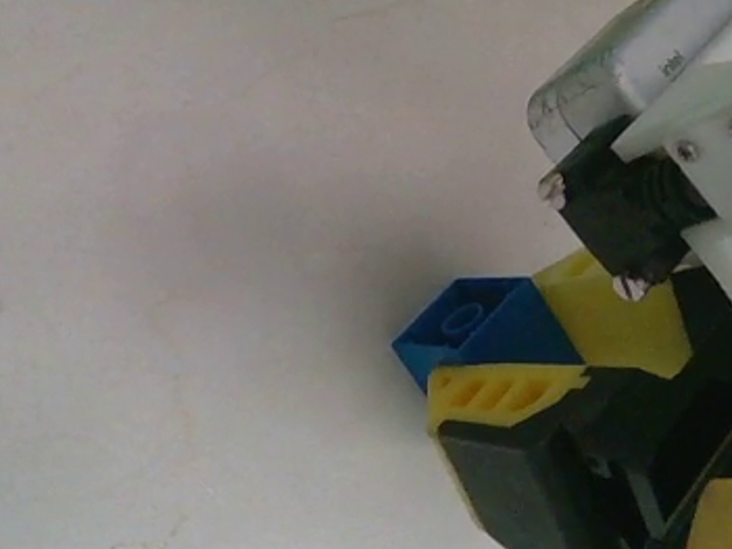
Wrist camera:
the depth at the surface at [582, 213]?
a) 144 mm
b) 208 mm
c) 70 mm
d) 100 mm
a) 144 mm
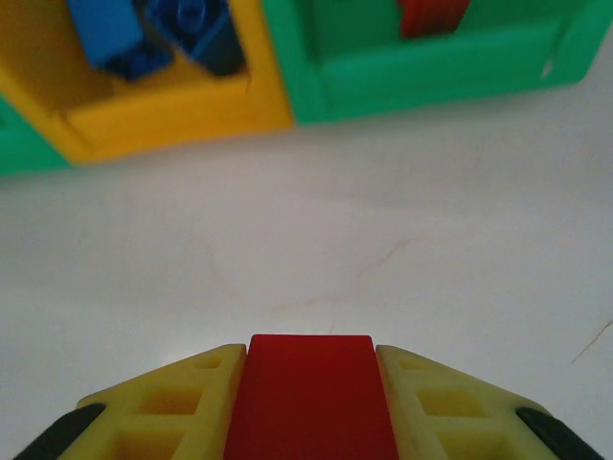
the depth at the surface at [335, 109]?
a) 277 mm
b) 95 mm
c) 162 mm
c) 162 mm
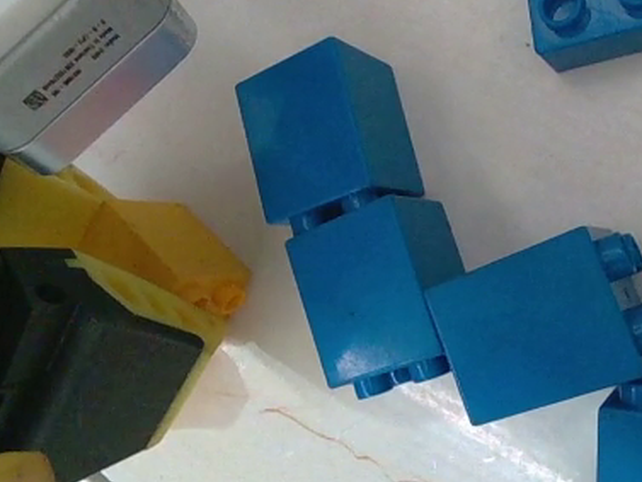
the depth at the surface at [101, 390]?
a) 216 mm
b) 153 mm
b) 153 mm
